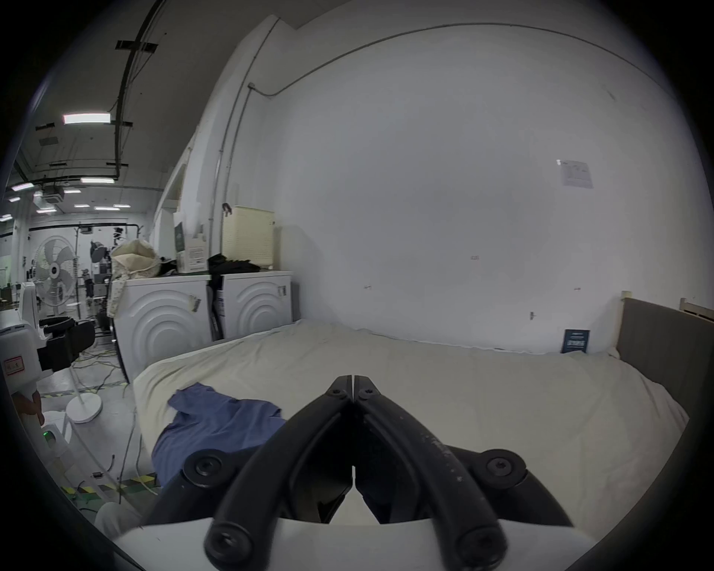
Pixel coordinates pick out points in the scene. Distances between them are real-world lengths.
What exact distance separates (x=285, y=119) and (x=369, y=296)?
2100 mm

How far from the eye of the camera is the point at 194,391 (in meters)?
0.473

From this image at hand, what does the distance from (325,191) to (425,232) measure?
83.3cm

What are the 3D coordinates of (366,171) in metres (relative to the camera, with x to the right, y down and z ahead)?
(0.062, -0.775, 1.301)

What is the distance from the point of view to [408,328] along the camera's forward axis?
4.013 ft

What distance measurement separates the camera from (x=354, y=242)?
4.564 feet

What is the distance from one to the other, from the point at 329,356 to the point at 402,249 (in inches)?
29.04

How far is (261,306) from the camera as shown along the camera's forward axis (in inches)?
51.89

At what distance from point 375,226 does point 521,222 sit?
0.861m

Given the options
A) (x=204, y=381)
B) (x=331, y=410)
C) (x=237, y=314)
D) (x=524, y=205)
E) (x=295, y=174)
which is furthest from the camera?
(x=295, y=174)

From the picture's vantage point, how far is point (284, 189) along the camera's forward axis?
5.748ft

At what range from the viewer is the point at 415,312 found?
1197 millimetres

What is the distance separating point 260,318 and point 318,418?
140.6 centimetres

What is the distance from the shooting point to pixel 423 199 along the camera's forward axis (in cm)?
112.4

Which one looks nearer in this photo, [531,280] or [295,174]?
[531,280]

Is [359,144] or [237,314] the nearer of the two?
[237,314]

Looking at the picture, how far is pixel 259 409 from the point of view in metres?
0.460

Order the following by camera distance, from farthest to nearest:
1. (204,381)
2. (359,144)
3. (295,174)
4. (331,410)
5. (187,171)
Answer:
(187,171) → (295,174) → (359,144) → (204,381) → (331,410)

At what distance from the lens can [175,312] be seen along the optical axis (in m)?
0.818

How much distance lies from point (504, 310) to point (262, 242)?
1.733 metres

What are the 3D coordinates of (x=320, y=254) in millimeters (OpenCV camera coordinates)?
(-276, -237, 1555)

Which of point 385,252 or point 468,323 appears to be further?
point 385,252

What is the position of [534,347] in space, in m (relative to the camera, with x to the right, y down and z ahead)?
(0.943, 0.326, 0.834)
